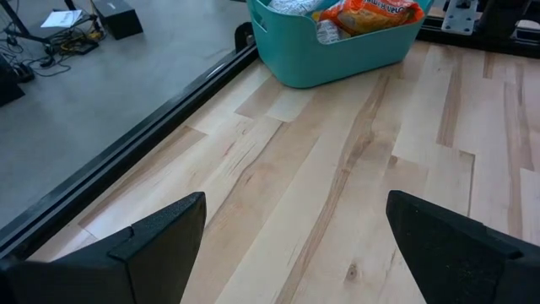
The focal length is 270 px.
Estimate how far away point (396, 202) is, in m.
0.101
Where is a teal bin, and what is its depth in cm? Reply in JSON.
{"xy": [306, 62], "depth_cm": 38.2}
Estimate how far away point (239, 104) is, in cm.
41.0
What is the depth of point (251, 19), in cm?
43.1
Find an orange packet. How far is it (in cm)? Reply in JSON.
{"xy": [363, 16], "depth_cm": 37.8}
